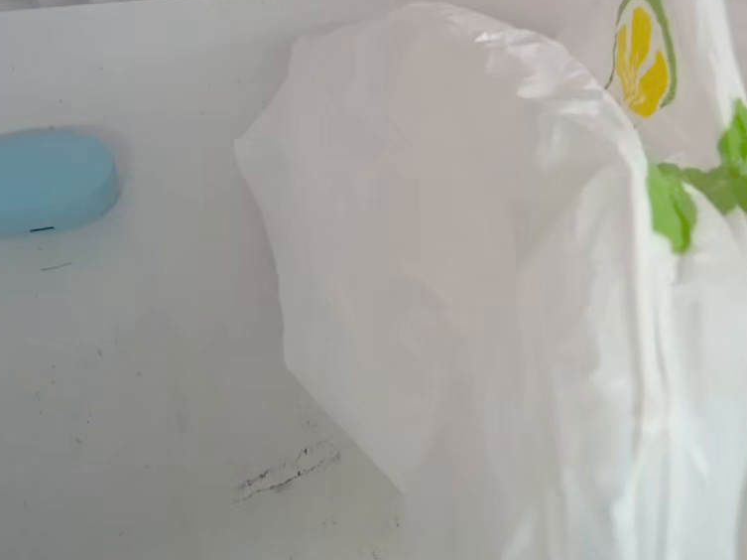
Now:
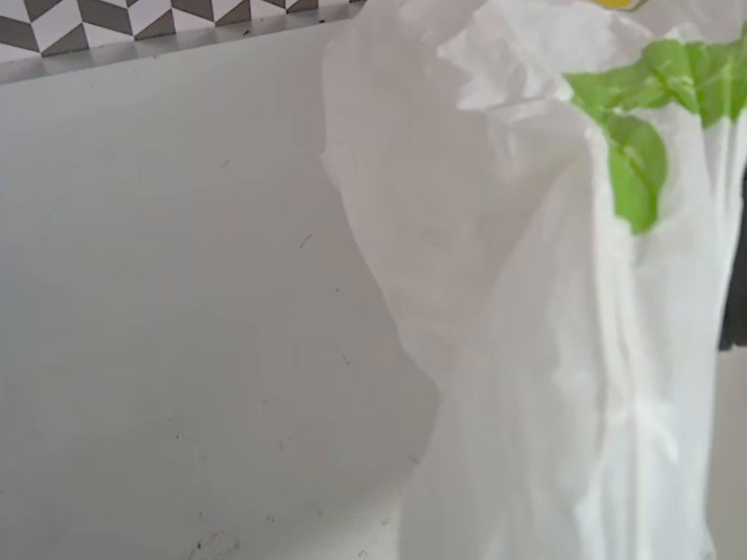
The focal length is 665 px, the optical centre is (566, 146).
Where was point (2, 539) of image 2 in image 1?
[140, 416]
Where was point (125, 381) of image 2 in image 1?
[246, 292]
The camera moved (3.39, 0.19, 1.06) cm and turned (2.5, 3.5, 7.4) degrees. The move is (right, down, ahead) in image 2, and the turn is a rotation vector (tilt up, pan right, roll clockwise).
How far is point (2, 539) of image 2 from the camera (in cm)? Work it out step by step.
Match in image 1: (140, 416)
Lens distortion: small, but non-square pixels can throw off triangulation
Depth by eye ≈ 24.4 cm
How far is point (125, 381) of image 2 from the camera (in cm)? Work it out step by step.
Match in image 1: (246, 292)
Lens distortion: small, but non-square pixels can throw off triangulation
Depth by eye ≈ 29.0 cm
